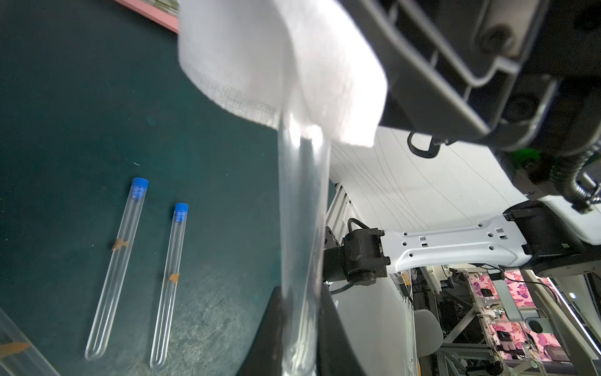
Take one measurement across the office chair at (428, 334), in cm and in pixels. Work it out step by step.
Real size ≈ 22.2 cm
Edges: (427, 309), (430, 354)
Size in the image = √((430 − 427)² + (354 − 309)²) = 45 px
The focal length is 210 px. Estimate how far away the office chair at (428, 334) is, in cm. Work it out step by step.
Distance from the camera = focal length × real size ÷ size in the image = 210 × 22.2 ÷ 45 = 103.6 cm
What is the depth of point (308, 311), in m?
0.072
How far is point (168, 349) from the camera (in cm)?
21.8
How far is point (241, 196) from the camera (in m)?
0.362
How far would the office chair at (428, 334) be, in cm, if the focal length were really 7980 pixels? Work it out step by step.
Distance from the camera = focal length × real size ÷ size in the image = 7980 × 22.2 ÷ 45 = 3936.8 cm
